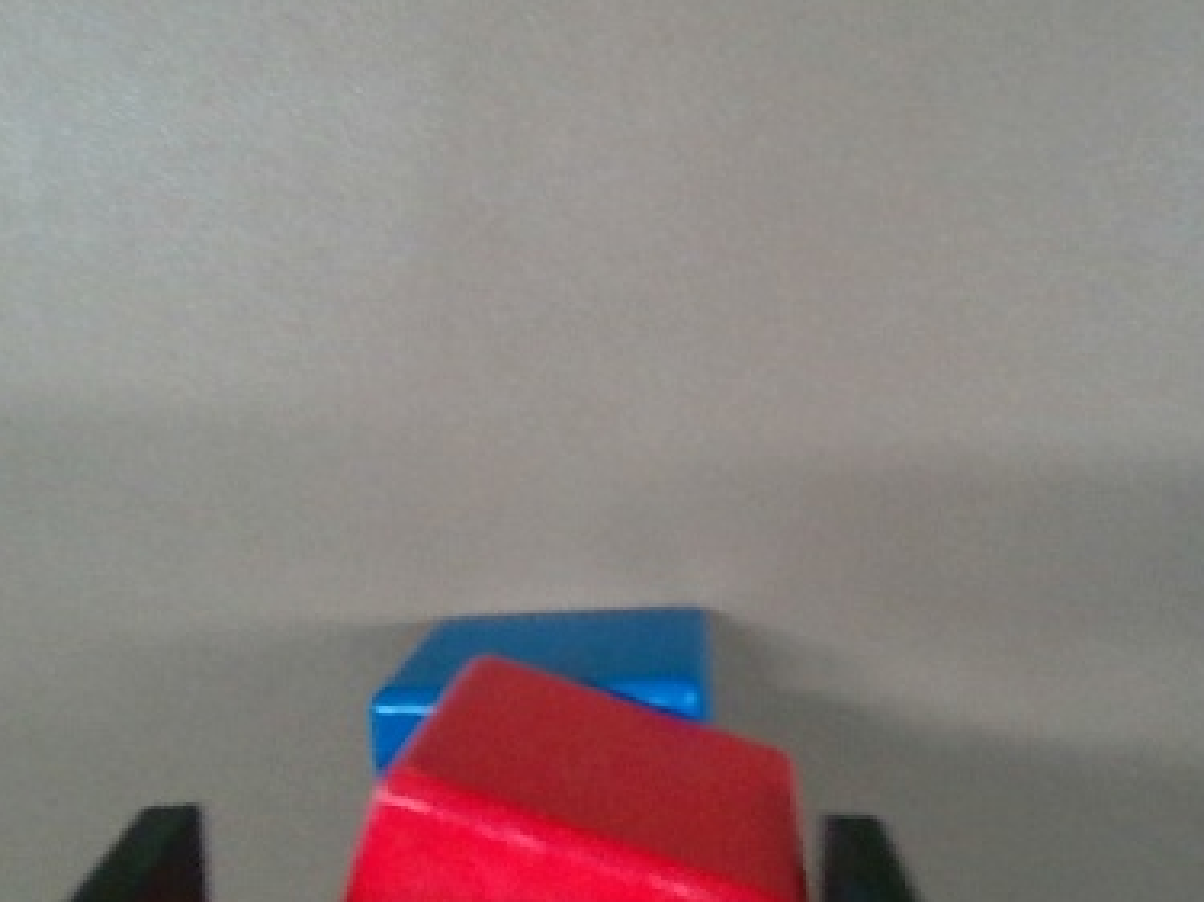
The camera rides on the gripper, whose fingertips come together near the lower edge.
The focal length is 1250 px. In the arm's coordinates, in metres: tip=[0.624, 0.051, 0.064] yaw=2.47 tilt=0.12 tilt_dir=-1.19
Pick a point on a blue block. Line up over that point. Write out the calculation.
Blue block: pixel (637, 653)
Spot straight below the gripper: (523, 861)
Offset right in the picture ≈ 0.012 m
Offset up in the picture ≈ 0.017 m
Picture right, in the arm's axes = (cos(yaw), sin(yaw)) = (cos(2.47), sin(2.47)) = (-0.783, 0.622)
Picture up, in the arm's axes = (-sin(yaw), cos(yaw)) = (-0.622, -0.783)
Move = offset right · picture right + offset up · picture up = 0.012 · (-0.783, 0.622) + 0.017 · (-0.622, -0.783) = (-0.020, -0.006) m
Goal = tip + move = (0.624, 0.051) + (-0.020, -0.006) = (0.604, 0.045) m
Distance to move = √((-0.020)² + (-0.006)²) = 0.021 m
Lined up before the move (within 0.02 m)? 0.021 ≥ 0.02, so no
